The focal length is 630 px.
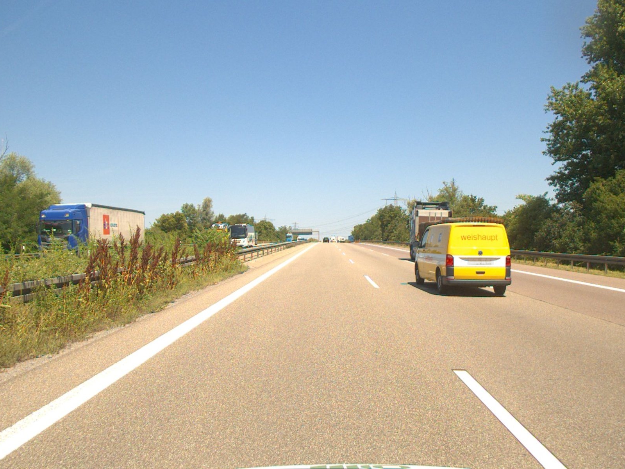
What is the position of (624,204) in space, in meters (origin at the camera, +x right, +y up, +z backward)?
(16.30, 1.50, -32.65)

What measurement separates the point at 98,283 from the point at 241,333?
370 centimetres

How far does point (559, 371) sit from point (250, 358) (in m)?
3.68

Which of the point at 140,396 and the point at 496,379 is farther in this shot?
the point at 496,379

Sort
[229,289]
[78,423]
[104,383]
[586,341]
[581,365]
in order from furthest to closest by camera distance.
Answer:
[229,289]
[586,341]
[581,365]
[104,383]
[78,423]

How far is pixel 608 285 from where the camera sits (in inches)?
815

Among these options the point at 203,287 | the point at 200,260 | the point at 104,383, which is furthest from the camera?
the point at 200,260

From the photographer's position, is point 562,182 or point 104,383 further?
point 562,182

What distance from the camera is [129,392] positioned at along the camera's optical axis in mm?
6162

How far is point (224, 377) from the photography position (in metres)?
6.80

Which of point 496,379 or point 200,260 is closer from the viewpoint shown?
point 496,379

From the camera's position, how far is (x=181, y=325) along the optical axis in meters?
10.7

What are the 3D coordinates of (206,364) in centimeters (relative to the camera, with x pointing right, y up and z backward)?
(-125, -146, -745)

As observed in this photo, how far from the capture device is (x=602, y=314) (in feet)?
42.2

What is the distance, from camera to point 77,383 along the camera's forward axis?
6478 millimetres

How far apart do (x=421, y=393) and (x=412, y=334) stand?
367 centimetres

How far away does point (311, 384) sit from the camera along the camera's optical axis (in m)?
6.49

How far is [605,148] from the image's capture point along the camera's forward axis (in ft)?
147

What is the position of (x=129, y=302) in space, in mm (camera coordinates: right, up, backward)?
(-3718, -1309, -12884)

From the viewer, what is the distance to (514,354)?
8.37 meters

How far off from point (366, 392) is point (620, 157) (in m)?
43.7

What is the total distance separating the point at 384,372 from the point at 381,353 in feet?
4.11

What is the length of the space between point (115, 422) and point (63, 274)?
685 cm
